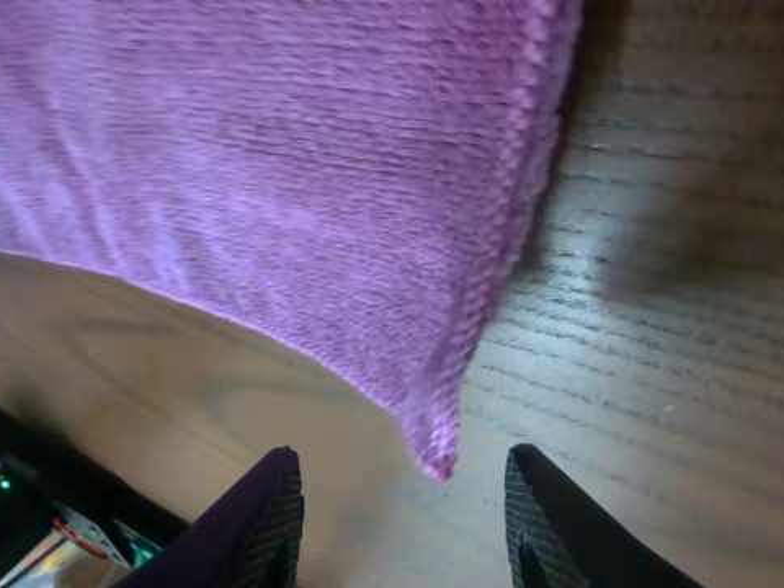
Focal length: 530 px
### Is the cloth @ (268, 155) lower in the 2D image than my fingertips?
No

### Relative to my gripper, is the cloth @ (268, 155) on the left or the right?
Left

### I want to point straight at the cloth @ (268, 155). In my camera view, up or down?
Up

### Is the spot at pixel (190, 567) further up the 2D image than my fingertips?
No

